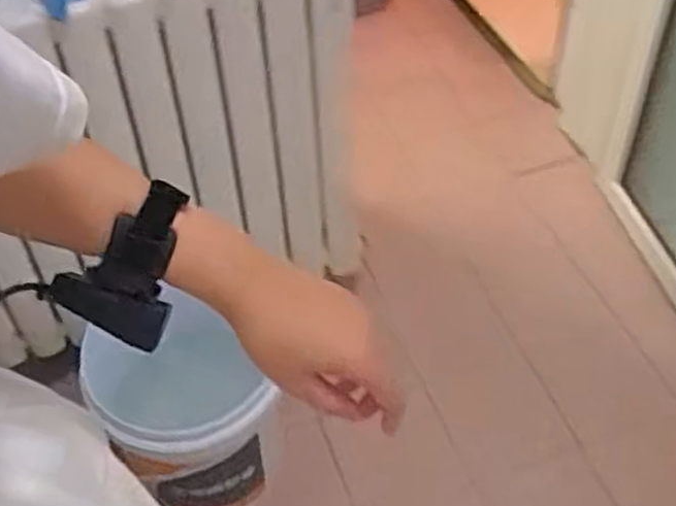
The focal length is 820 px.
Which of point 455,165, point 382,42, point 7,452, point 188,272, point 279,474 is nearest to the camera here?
point 7,452

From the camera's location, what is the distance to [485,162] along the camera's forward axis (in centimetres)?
185.5

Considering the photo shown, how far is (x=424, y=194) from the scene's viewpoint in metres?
1.834

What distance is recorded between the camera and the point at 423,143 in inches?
74.87

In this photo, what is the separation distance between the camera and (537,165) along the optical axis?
183.7 cm

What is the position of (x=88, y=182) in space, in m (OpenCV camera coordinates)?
(-0.139, -0.040, 0.448)

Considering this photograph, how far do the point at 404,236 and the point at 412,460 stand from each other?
0.509 meters

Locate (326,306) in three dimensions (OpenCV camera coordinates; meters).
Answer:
(-0.007, 0.031, 0.503)

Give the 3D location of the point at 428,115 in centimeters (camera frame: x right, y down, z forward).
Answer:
(21.6, -33.1, 195.0)

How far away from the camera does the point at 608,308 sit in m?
1.597

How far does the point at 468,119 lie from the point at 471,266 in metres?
0.395

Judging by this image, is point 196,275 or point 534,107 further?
point 534,107

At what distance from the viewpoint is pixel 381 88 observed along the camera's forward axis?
2000 millimetres

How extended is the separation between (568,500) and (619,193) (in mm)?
614

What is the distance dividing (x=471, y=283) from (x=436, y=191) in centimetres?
25.3

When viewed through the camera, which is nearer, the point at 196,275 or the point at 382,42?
the point at 196,275

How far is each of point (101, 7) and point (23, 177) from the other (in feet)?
2.154

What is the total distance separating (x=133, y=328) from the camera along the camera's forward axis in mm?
487

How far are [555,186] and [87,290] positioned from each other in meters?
1.459

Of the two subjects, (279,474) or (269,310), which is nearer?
(269,310)

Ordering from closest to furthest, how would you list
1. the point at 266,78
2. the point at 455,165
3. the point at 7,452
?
the point at 7,452
the point at 266,78
the point at 455,165

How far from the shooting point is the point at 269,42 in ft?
3.516

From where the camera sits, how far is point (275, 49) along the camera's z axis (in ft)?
3.544
